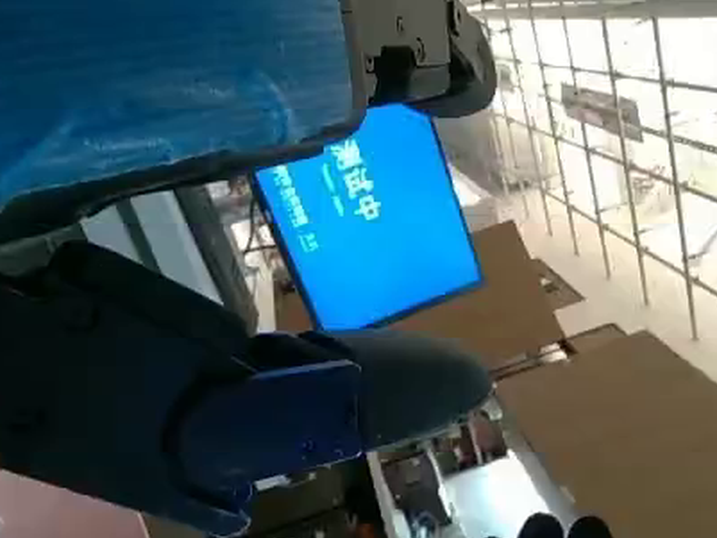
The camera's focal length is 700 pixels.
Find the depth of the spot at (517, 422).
297.3cm

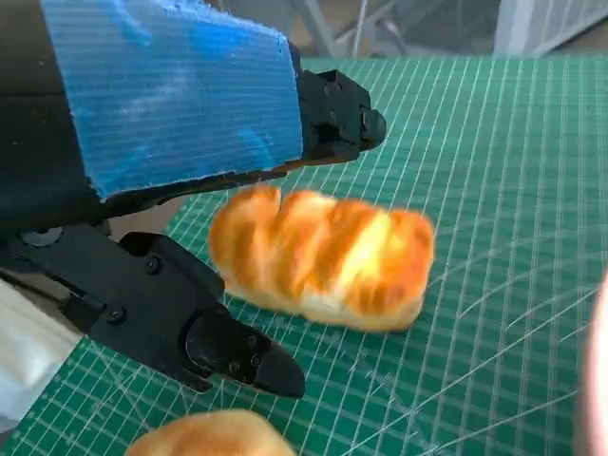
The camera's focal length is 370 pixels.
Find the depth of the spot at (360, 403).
15.7cm

